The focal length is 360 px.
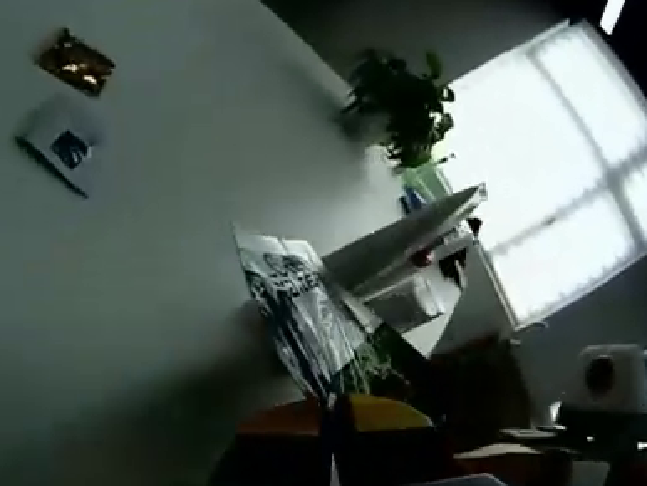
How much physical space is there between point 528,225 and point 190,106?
2.377 m

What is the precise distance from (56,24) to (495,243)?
2497 millimetres

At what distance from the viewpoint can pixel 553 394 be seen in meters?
1.941

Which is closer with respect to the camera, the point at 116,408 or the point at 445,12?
the point at 116,408

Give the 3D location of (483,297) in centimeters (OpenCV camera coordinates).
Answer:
(106.8, 36.9, 218.3)

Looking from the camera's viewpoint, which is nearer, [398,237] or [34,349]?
[34,349]

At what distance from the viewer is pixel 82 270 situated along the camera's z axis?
0.158m

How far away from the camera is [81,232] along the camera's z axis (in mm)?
167

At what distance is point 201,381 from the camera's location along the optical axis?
7.56 inches

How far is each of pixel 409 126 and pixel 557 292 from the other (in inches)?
73.96

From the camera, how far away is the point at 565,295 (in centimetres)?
200.6

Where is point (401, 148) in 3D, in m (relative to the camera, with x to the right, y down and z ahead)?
(0.233, -0.283, 1.018)

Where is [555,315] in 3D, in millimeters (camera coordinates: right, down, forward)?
(1551, 500, 1972)

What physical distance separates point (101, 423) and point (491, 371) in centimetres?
223.8

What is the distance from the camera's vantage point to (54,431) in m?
0.103

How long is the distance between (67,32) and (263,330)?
0.308m

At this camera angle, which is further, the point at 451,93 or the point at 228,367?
the point at 451,93

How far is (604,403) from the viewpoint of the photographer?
6.25 inches

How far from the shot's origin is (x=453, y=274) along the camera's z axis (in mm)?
1374

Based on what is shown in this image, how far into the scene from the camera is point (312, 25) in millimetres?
2660

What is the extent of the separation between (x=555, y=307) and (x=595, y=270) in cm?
39.6

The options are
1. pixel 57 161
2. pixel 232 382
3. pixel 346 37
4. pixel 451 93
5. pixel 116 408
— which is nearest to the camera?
pixel 116 408

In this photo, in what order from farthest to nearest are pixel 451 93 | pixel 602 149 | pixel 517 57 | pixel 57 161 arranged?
pixel 517 57 > pixel 602 149 > pixel 451 93 > pixel 57 161
